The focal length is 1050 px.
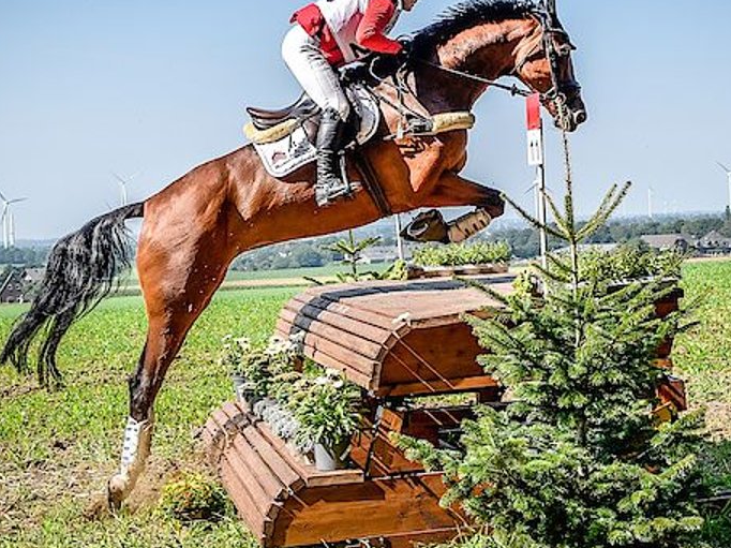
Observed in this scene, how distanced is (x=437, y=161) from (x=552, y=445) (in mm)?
1472

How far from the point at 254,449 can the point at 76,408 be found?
352 centimetres

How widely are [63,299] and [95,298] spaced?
15cm

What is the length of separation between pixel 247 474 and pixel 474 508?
3.44ft

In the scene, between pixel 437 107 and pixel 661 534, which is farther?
pixel 437 107

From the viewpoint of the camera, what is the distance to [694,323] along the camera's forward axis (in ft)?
11.1

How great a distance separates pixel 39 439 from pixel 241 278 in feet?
7.03

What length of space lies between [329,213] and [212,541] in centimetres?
145

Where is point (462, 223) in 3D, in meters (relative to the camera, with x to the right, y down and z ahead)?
(0.42, -0.22, 4.58)

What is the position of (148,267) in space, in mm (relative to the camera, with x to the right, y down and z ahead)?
(-950, -28, 4663)

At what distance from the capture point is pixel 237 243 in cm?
467

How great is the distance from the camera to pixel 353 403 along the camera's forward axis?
3.83m

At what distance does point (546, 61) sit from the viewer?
4396 millimetres

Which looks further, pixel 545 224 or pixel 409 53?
pixel 409 53

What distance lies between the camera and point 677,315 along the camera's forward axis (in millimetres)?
3445

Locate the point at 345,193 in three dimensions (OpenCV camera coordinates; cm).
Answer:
(-8, -34, 443)

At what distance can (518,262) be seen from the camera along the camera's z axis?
15.6ft

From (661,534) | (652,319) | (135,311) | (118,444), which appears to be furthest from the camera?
(135,311)

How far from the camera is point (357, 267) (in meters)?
6.68

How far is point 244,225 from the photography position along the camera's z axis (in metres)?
4.62

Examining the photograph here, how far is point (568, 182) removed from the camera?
336cm

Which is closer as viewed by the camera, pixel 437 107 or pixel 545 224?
pixel 545 224

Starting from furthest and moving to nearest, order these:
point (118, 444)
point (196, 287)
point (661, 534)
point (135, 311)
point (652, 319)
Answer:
point (135, 311) > point (118, 444) > point (196, 287) > point (652, 319) > point (661, 534)
